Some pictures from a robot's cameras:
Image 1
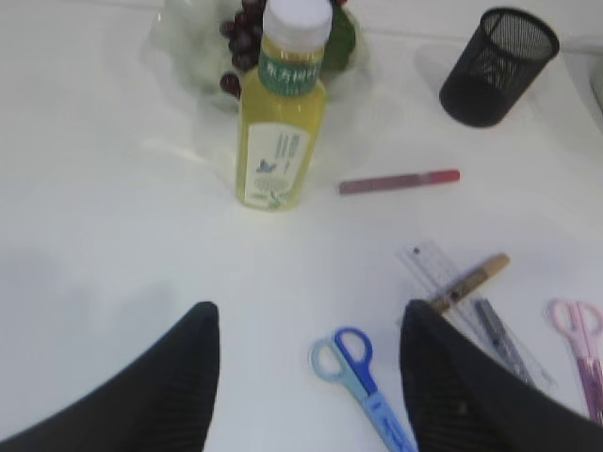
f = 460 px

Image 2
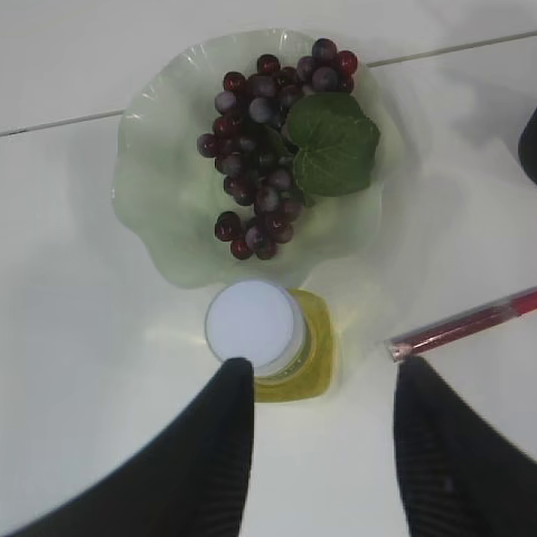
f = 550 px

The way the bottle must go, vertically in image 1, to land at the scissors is down.
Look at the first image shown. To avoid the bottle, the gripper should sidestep right.
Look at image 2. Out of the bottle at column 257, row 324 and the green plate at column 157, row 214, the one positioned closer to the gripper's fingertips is the bottle.
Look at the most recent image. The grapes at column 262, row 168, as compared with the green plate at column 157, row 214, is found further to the right in the image.
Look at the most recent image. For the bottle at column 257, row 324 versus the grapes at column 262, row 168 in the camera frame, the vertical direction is down.
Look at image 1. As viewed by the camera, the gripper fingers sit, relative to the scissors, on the left.
